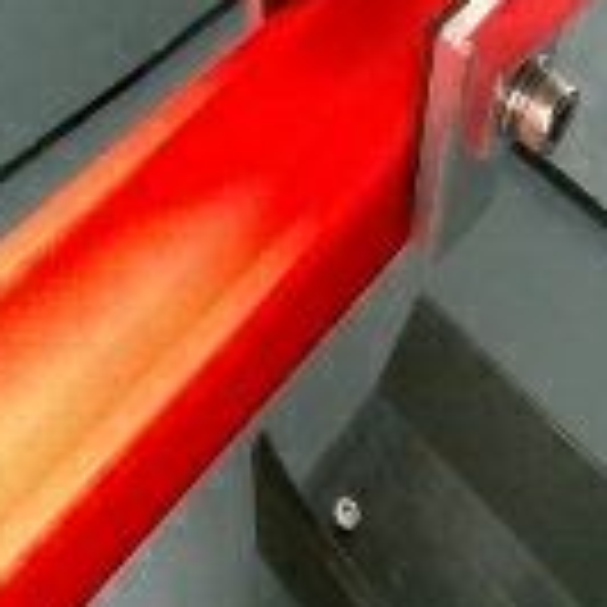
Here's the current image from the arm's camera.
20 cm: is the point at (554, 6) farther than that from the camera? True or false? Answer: False.
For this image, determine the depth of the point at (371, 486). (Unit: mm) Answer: About 309 mm.
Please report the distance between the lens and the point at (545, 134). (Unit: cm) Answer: About 11.6 cm.
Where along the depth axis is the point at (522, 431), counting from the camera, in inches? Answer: About 11.6 in.
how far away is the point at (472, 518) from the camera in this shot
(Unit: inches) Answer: About 11.9 in.
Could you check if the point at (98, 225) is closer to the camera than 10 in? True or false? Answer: True.
